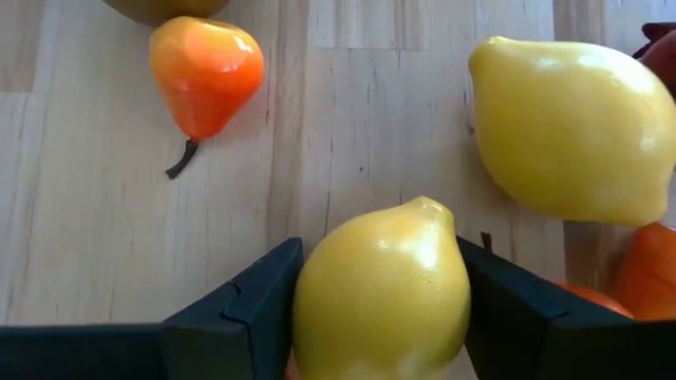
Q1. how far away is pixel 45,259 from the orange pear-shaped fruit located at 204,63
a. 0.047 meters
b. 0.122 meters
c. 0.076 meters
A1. c. 0.076 meters

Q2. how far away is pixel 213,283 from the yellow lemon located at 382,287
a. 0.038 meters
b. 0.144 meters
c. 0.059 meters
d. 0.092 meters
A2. c. 0.059 meters

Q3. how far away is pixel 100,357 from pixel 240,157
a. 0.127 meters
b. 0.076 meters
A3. b. 0.076 meters

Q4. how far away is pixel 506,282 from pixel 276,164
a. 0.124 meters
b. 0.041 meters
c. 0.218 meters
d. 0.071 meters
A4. d. 0.071 meters

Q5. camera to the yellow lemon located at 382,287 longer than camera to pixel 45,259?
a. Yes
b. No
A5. b. No

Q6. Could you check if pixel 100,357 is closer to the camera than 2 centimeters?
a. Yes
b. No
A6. b. No

